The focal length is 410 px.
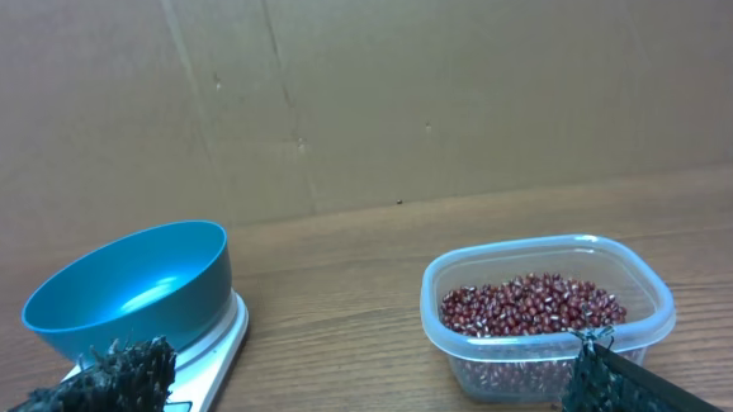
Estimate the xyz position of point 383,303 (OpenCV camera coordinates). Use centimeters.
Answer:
(1.8, 9.9, 41.7)

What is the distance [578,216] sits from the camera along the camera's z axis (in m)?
0.50

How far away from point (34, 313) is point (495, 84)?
55.6 cm

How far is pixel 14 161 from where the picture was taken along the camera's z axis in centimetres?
68.6

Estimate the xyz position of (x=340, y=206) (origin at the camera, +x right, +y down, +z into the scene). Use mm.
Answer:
(-40, 0, 651)

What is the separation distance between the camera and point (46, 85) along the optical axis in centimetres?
62.7

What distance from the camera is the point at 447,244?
50.0 centimetres

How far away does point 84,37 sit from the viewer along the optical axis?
59.1cm

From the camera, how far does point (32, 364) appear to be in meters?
0.44

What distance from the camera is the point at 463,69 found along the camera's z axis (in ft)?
1.81

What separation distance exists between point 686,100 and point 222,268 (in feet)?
1.99

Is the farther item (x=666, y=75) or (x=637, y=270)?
(x=666, y=75)

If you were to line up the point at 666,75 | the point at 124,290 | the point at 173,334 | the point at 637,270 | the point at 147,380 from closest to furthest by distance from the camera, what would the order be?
the point at 147,380 < the point at 637,270 < the point at 173,334 < the point at 124,290 < the point at 666,75

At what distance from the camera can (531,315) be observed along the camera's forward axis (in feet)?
0.97

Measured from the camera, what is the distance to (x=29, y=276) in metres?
0.65

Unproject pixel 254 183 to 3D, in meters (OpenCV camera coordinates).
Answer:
(-0.176, -0.036, 0.653)

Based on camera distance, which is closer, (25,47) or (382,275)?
(382,275)

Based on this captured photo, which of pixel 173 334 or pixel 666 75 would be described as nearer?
pixel 173 334

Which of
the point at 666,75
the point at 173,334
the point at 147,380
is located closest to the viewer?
the point at 147,380

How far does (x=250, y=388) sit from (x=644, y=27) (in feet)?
1.99

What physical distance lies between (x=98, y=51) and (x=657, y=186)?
2.604ft

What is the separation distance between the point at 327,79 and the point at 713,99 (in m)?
0.51

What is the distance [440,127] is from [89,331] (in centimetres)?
46.5
